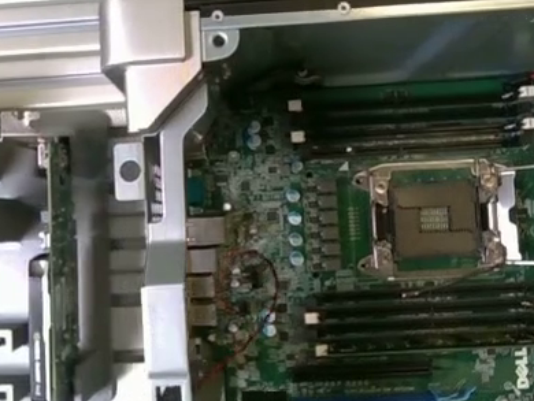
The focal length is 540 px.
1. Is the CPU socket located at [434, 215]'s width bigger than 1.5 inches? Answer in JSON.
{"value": true}
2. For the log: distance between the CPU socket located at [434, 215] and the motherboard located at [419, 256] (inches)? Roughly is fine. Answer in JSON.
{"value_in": 1}
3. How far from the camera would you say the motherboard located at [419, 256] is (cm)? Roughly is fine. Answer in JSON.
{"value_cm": 35}
